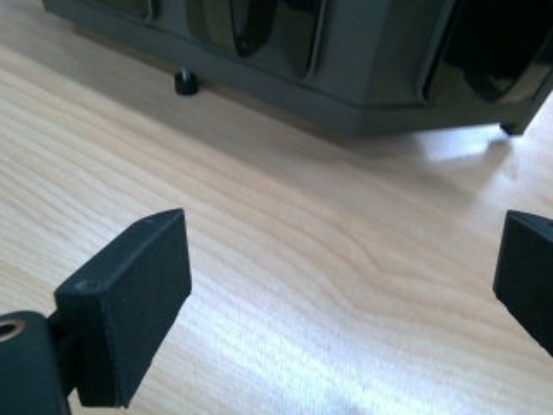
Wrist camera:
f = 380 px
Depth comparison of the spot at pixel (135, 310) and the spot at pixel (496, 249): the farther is the spot at pixel (496, 249).
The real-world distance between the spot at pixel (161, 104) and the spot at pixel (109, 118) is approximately 3 centimetres.
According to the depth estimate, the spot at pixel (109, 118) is 25 centimetres from the camera.
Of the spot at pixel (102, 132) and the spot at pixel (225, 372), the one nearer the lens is the spot at pixel (225, 372).
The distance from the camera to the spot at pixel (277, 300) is 17 centimetres.
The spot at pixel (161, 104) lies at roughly 26 centimetres from the camera.
